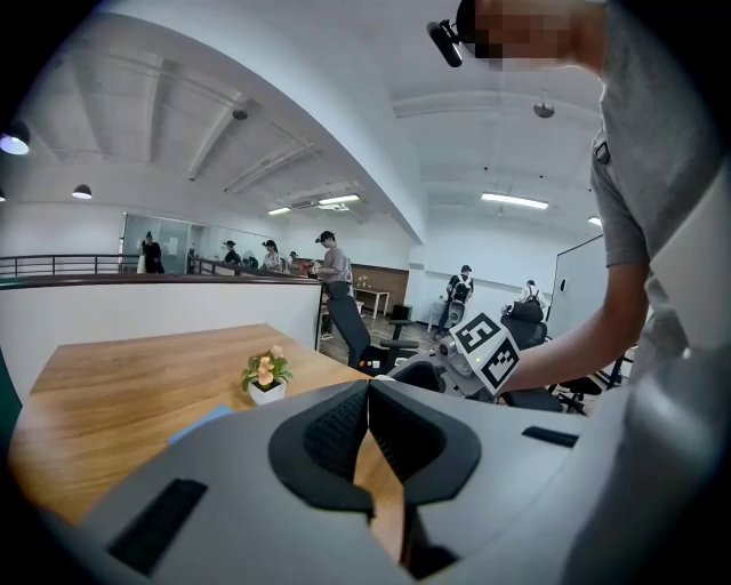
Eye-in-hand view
- In three-dimensional space, how far apart are point (369, 251) and point (471, 177) in m? No need to be exact.
- 3.2 metres
- Estimate how far from the lens point (471, 177) is. [m] No need to be exact.
- 2.8 metres
- Depth to point (369, 251), please. [m] No need to be exact.
- 4.9 metres
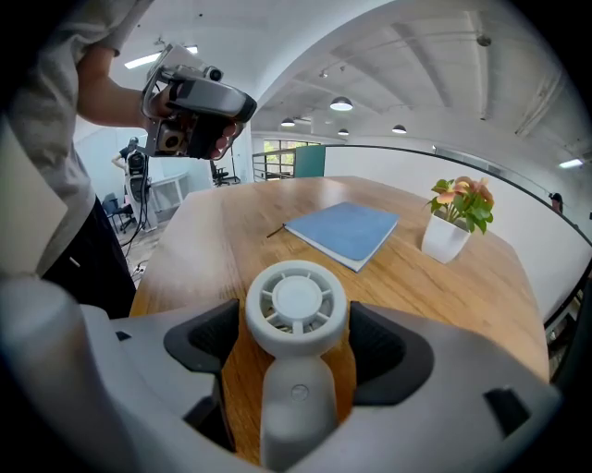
- In three-dimensional space, how far apart are point (287, 124) and point (307, 226) in m? No need to be exact.
- 5.8 metres
- Estimate how far from the lens point (422, 229) is. [m] No need to be exact.
- 0.3 metres
- Depth to point (278, 211), please. [m] No need to be exact.
- 0.3 metres
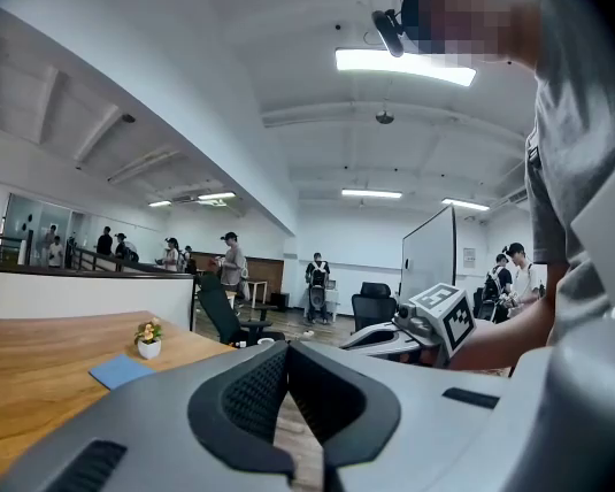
- In three-dimensional space, how far apart are point (387, 115) and point (268, 296) in m? No need to be exact.
- 4.7 metres
- Estimate how far from the lens point (287, 205) is. [m] No need to be exact.
- 4.0 metres
- Depth to point (431, 179), please. [m] No need to be exact.
- 3.6 metres
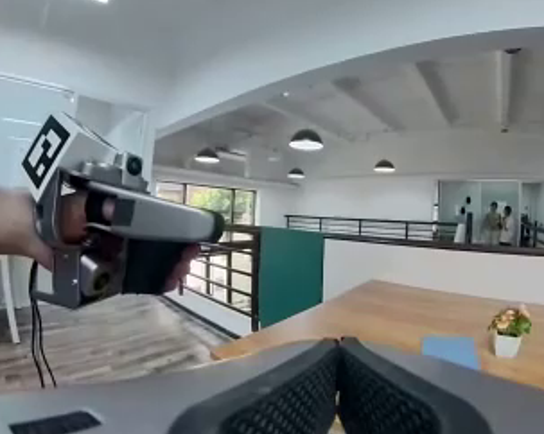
- In three-dimensional space, how far apart are point (503, 183) and point (374, 180) in m? No need to be exact.
- 3.2 metres
- Estimate how far from the lens point (327, 327) is. [m] No need to be exact.
- 0.8 metres
- Depth to point (517, 103), please. [m] No need to be exact.
- 3.7 metres
